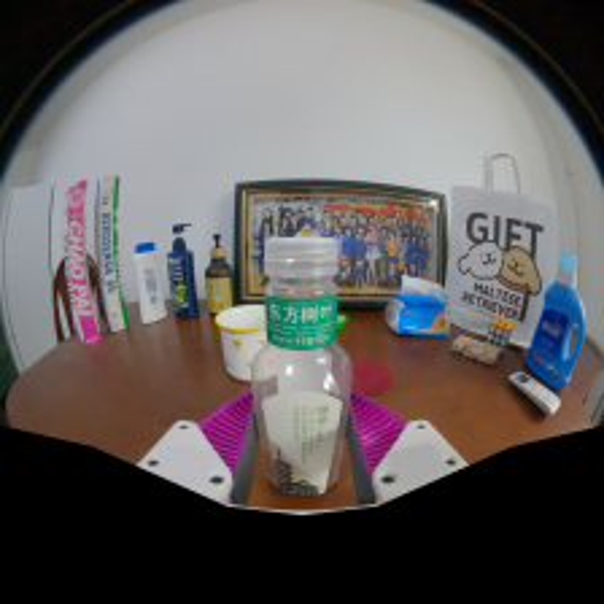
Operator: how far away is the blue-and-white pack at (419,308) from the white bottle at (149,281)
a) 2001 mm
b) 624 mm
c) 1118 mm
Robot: b)
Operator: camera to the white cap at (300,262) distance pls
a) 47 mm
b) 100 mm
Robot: b)
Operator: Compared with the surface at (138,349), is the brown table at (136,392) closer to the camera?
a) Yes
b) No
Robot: a)
